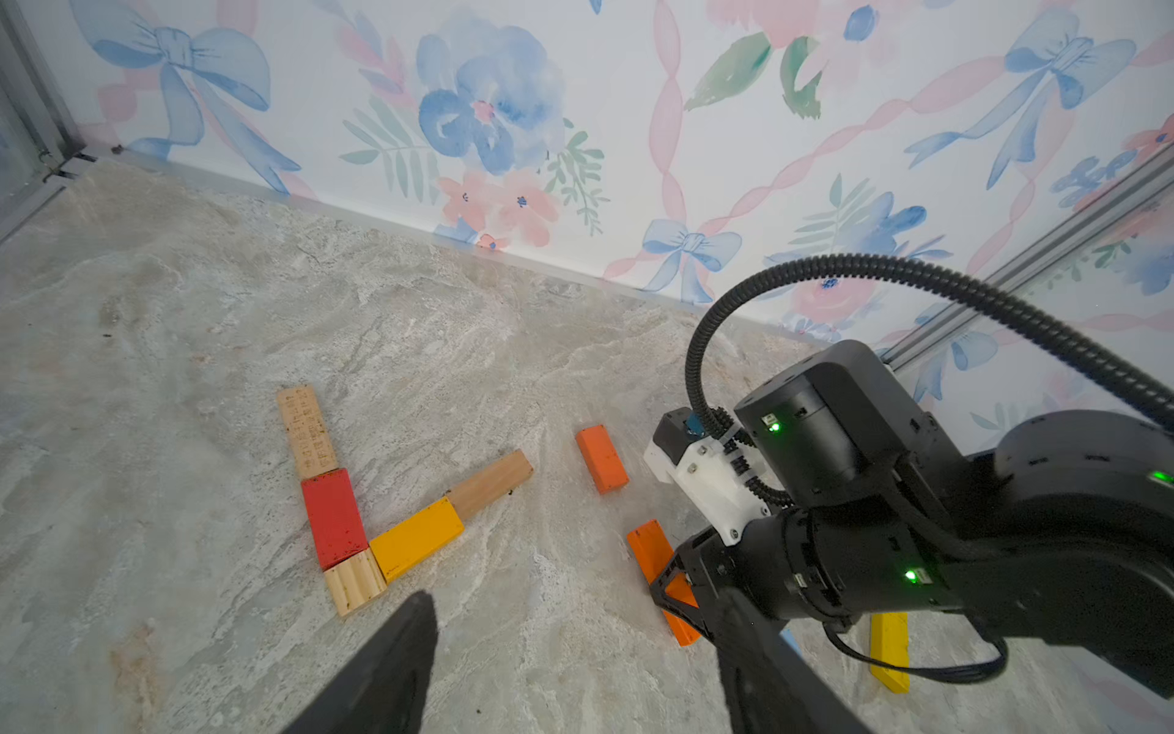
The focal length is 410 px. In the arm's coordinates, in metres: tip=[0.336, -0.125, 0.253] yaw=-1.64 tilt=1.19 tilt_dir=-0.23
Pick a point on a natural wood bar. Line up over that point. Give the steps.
Natural wood bar: at (308, 430)
Spot straight below the gripper: (446, 691)
Gap right in the image ≈ -0.133 m
Gap up in the image ≈ 0.146 m
Image right, in the arm's axes = (cos(yaw), sin(yaw)) = (cos(-1.64), sin(-1.64)) = (-0.069, -0.998)
Image up, in the arm's axes = (-sin(yaw), cos(yaw)) = (0.998, -0.069)
Move = gap right · image right + gap up · image up = -0.133 · (-0.069, -0.998) + 0.146 · (0.998, -0.069) = (0.155, 0.123) m
Target = tip + move = (0.336, -0.125) + (0.155, 0.123) = (0.491, -0.002) m
Length of the move = √(0.155² + 0.123²) = 0.198 m
Lined up to begin with (within 0.02 m)? 0.198 ≥ 0.02, so no
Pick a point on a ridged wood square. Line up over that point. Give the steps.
Ridged wood square: at (355, 581)
Spot straight below the gripper: (446, 691)
Gap right in the image ≈ -0.071 m
Gap up in the image ≈ 0.053 m
Image right, in the arm's axes = (cos(yaw), sin(yaw)) = (cos(-1.64), sin(-1.64)) = (-0.069, -0.998)
Image up, in the arm's axes = (-sin(yaw), cos(yaw)) = (0.998, -0.069)
Move = gap right · image right + gap up · image up = -0.071 · (-0.069, -0.998) + 0.053 · (0.998, -0.069) = (0.058, 0.067) m
Target = tip + move = (0.336, -0.125) + (0.058, 0.067) = (0.394, -0.058) m
Length of the move = √(0.058² + 0.067²) = 0.089 m
Lined up to begin with (within 0.02 m)? 0.089 ≥ 0.02, so no
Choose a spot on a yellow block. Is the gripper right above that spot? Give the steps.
Yellow block: at (417, 539)
Spot straight below the gripper: (446, 691)
Gap right in the image ≈ -0.039 m
Gap up in the image ≈ 0.083 m
Image right, in the arm's axes = (cos(yaw), sin(yaw)) = (cos(-1.64), sin(-1.64)) = (-0.069, -0.998)
Image up, in the arm's axes = (-sin(yaw), cos(yaw)) = (0.998, -0.069)
Move = gap right · image right + gap up · image up = -0.039 · (-0.069, -0.998) + 0.083 · (0.998, -0.069) = (0.086, 0.033) m
Target = tip + move = (0.336, -0.125) + (0.086, 0.033) = (0.422, -0.092) m
Length of the move = √(0.086² + 0.033²) = 0.092 m
Lined up (within 0.02 m)? 0.092 ≥ 0.02, so no
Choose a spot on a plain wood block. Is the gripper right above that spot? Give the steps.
Plain wood block: at (488, 474)
Spot straight below the gripper: (446, 691)
Gap right in the image ≈ 0.005 m
Gap up in the image ≈ 0.138 m
Image right, in the arm's axes = (cos(yaw), sin(yaw)) = (cos(-1.64), sin(-1.64)) = (-0.069, -0.998)
Image up, in the arm's axes = (-sin(yaw), cos(yaw)) = (0.998, -0.069)
Move = gap right · image right + gap up · image up = 0.005 · (-0.069, -0.998) + 0.138 · (0.998, -0.069) = (0.137, -0.015) m
Target = tip + move = (0.336, -0.125) + (0.137, -0.015) = (0.473, -0.140) m
Length of the move = √(0.137² + (-0.015)²) = 0.138 m
Lined up (within 0.02 m)? 0.138 ≥ 0.02, so no
